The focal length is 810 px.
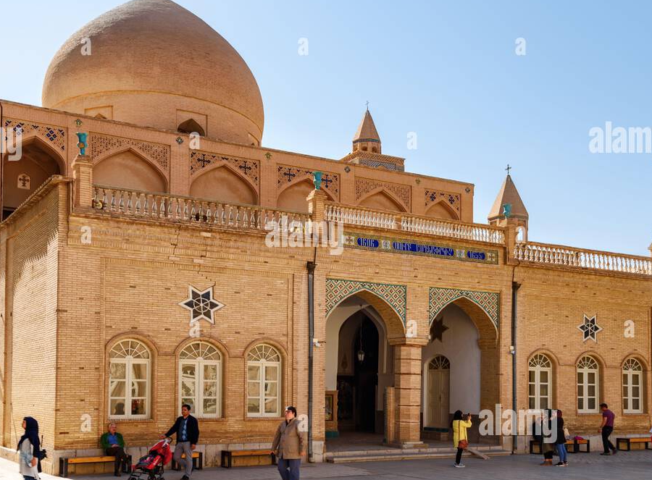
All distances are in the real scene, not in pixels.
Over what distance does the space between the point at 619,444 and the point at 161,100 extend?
1603 centimetres

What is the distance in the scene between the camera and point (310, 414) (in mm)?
17079

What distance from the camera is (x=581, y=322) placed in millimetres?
21704

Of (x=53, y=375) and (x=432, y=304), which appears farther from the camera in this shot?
(x=432, y=304)

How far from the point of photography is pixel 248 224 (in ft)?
55.6

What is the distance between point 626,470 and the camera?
653 inches

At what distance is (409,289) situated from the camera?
62.0ft

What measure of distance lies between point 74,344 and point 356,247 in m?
6.63

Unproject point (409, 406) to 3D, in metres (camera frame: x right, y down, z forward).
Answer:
(1.93, 3.84, 18.60)

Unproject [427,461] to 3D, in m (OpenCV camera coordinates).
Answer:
(2.25, 4.90, 17.81)

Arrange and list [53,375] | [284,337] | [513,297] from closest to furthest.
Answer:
[53,375]
[284,337]
[513,297]

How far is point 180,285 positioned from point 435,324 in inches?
339

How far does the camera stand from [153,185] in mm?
22978

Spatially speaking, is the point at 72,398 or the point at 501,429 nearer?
the point at 72,398

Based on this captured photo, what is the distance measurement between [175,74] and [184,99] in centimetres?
79

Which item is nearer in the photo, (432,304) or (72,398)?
(72,398)

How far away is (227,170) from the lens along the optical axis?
950 inches

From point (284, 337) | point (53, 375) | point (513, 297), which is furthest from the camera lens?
point (513, 297)

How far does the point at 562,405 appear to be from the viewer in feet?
68.9

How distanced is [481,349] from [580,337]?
3.08m

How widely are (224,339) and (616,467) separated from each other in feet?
28.6

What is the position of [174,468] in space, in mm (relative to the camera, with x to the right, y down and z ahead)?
(-2814, 4230, 14819)

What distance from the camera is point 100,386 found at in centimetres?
1471
